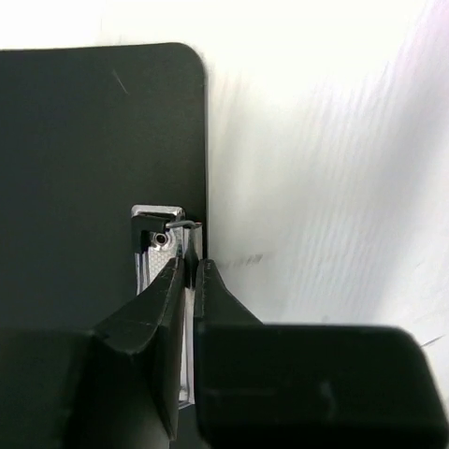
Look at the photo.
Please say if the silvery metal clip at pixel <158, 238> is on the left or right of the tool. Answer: Left for the silvery metal clip at pixel <158, 238>.
